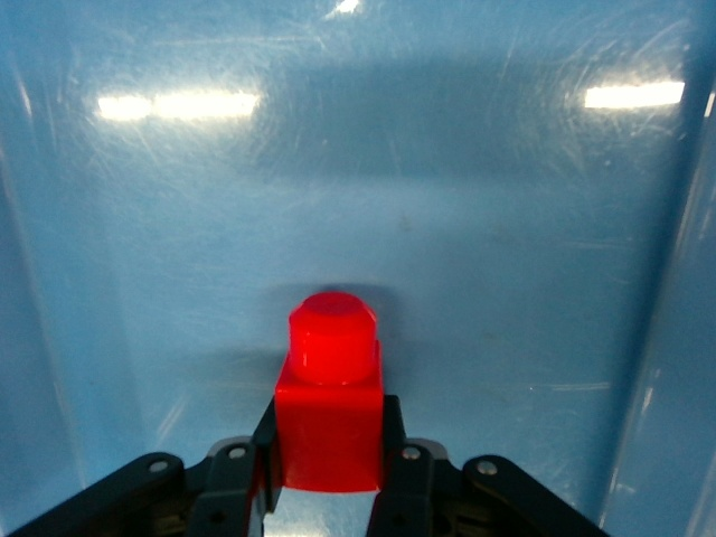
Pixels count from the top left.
(1) I'd like to know the distance between the block located at x=330, y=391 and the tray floor located at x=448, y=169. Give it in millimeters. A rough figure will do.
Solution: 76 mm
(2) What's the camera depth reading for the tray floor located at x=448, y=169, in millimeters? A rough figure will do.
Solution: 134 mm
(3) Range to the block located at x=330, y=391, in millimeters? A rough figure will do.
Solution: 125 mm
